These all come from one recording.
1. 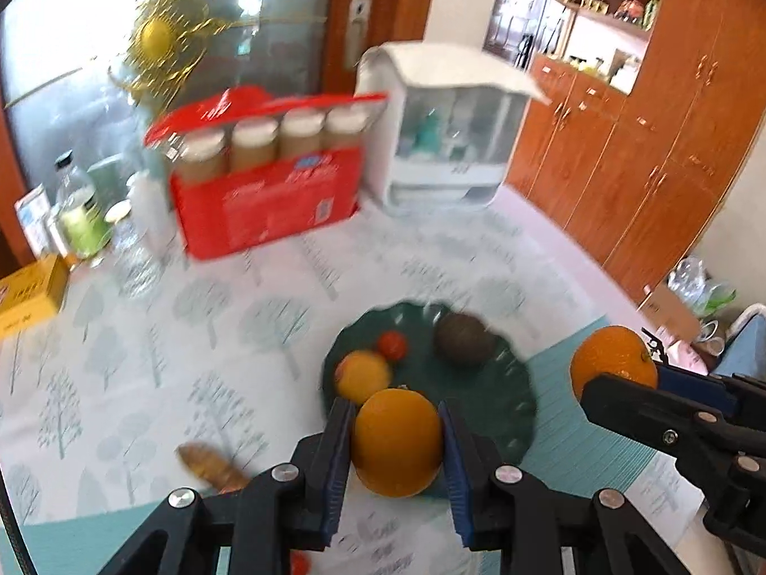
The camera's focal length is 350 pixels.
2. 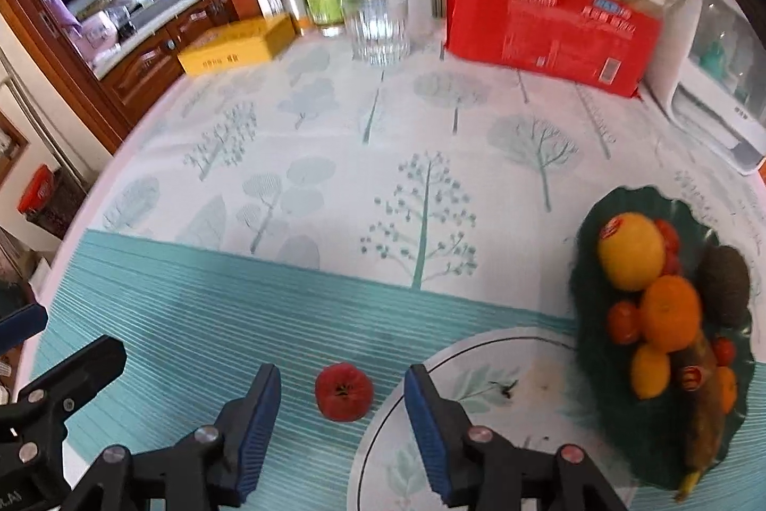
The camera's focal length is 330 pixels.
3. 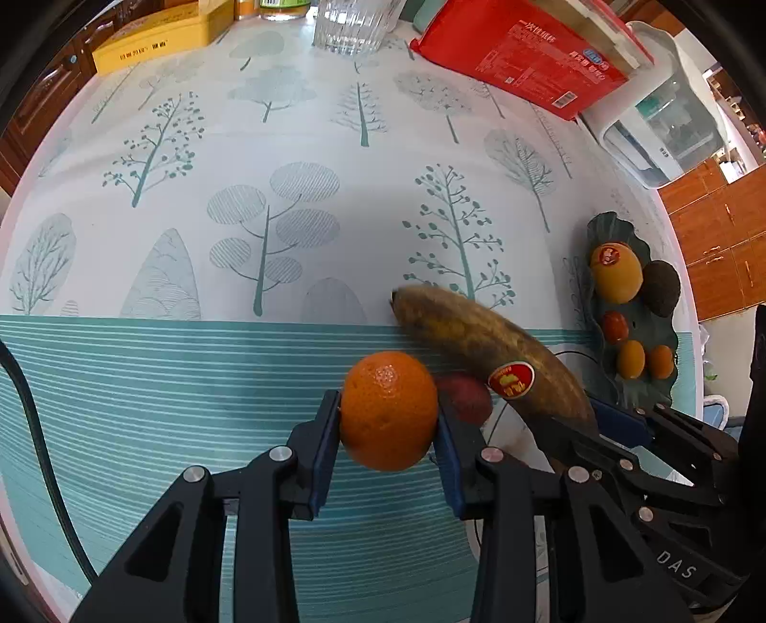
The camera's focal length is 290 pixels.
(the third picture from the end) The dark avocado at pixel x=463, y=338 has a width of 3.0 in.
